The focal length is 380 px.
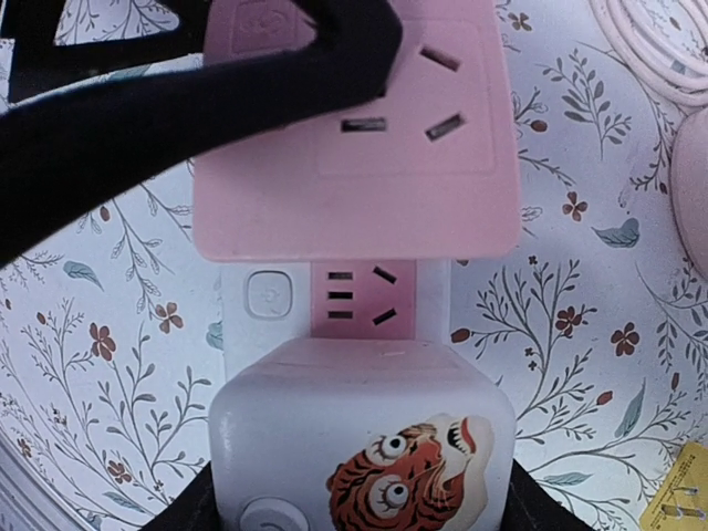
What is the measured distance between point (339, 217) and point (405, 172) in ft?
0.04

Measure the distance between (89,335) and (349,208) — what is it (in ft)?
0.57

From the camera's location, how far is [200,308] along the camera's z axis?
6.10 inches

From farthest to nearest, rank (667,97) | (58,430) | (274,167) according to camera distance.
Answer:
(58,430) > (667,97) > (274,167)

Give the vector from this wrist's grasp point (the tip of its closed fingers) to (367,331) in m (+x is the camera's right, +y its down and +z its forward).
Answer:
(0.002, -0.031, 0.023)

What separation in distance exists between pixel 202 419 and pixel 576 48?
254 mm

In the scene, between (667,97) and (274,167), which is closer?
(274,167)

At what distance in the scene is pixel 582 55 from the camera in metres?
0.14

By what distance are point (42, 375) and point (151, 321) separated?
3.84 inches

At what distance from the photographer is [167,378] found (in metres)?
0.16

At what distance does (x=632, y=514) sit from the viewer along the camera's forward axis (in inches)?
5.67

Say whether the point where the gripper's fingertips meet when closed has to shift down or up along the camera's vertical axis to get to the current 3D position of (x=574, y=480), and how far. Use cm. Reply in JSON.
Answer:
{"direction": "down", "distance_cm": 5.7}

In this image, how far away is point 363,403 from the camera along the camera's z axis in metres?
0.06

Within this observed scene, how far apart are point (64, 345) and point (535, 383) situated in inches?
9.39

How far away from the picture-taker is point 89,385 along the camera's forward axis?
16.0cm

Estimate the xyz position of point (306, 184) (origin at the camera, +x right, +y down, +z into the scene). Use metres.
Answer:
(-0.008, -0.013, 0.062)

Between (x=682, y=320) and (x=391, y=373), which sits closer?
(x=391, y=373)

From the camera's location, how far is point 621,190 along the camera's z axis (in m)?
0.14

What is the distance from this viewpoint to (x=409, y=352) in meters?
0.09

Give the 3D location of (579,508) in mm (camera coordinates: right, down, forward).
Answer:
(118, 130, 146)

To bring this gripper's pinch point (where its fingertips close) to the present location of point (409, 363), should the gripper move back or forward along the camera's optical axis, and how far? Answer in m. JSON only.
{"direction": "back", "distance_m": 0.017}

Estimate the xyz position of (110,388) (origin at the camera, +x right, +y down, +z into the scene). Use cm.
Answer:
(-12.7, 6.5, 15.9)

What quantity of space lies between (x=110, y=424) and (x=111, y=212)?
111 mm

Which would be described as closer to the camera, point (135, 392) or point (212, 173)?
point (212, 173)

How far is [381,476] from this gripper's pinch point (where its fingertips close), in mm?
41

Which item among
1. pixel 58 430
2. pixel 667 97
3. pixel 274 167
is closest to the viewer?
pixel 274 167

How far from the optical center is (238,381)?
6.2 cm
